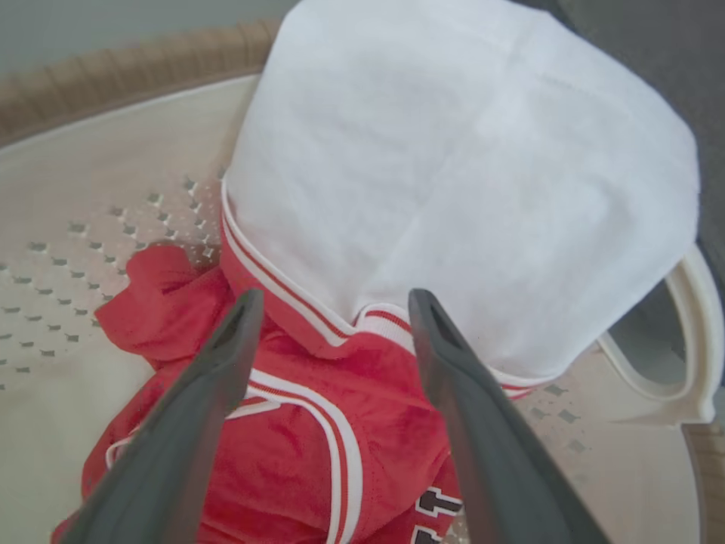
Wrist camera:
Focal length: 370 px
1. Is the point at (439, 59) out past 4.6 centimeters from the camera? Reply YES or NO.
YES.
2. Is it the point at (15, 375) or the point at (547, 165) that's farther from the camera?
The point at (15, 375).
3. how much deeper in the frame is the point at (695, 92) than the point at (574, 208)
~7.0 centimeters.
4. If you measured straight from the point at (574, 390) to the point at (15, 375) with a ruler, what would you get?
~25.8 centimeters.
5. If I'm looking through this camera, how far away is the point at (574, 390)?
~15.5 centimeters.
